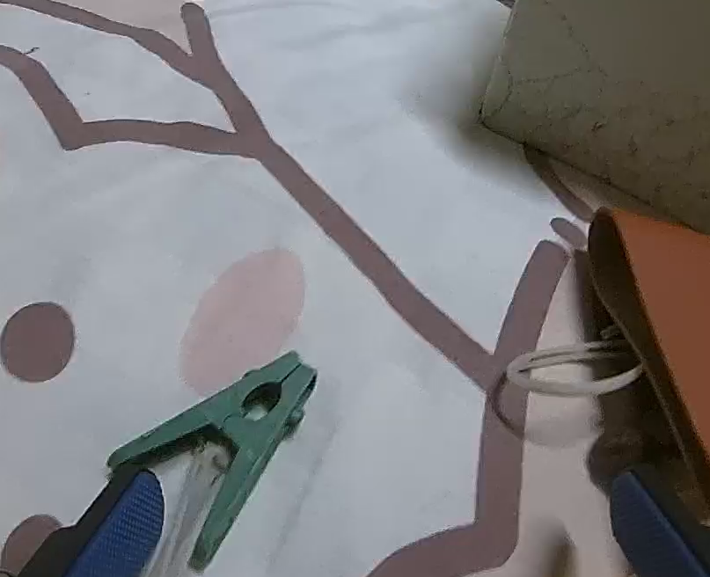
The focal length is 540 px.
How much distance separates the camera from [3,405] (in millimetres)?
110

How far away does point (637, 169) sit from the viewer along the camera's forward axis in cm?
19.5

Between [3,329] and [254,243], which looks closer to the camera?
[3,329]

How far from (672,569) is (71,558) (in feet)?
0.338

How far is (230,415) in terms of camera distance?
0.117m

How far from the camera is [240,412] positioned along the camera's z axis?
11.8cm

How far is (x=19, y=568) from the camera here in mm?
90

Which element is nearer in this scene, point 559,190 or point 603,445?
point 603,445

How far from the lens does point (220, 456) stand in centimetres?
11.6

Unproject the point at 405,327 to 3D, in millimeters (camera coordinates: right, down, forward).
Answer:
(13, 11, 145)

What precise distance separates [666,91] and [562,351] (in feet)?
0.354

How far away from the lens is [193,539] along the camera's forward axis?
0.104m

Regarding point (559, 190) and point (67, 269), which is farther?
point (559, 190)

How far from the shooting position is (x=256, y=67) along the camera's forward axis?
20.3 centimetres

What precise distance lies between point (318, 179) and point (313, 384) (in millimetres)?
74

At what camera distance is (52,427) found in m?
0.111

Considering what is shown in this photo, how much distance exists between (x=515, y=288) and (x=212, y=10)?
18.2 cm

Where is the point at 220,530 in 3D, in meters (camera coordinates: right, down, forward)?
(-0.029, 0.050, 0.103)

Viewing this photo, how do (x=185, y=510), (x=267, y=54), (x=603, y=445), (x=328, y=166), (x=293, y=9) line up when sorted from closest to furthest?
(x=185, y=510) < (x=603, y=445) < (x=328, y=166) < (x=267, y=54) < (x=293, y=9)

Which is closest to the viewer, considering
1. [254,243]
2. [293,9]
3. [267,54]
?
[254,243]

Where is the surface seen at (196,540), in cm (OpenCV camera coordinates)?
(-3.4, 5.3, 10.2)

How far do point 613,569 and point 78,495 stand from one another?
0.426 ft

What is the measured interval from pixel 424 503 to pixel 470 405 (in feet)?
0.096
